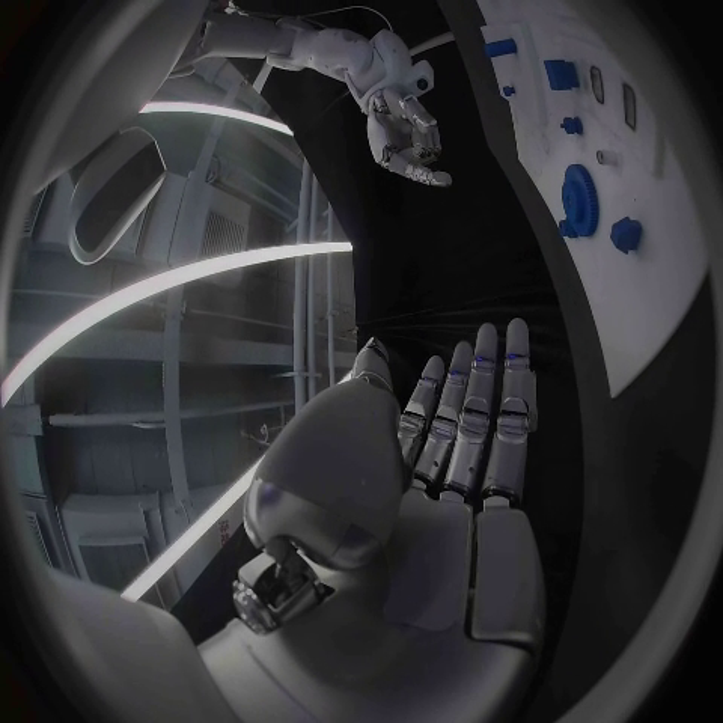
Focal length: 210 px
camera to point (193, 256) longer than camera to point (270, 199)? (Y/N)
Answer: N
I'd like to know which is nearer the camera: point (240, 220) or point (417, 300).
Answer: point (417, 300)
what depth is point (271, 237) at
In feet, please.
Answer: 8.2
What's the depth of point (201, 368) in this frame, in feet?
Answer: 5.2
Find the distance between point (235, 294) and the camera. In feet, please.
Answer: 6.2
distance point (235, 294) and point (271, 237)
In feet, please.
Answer: 3.3
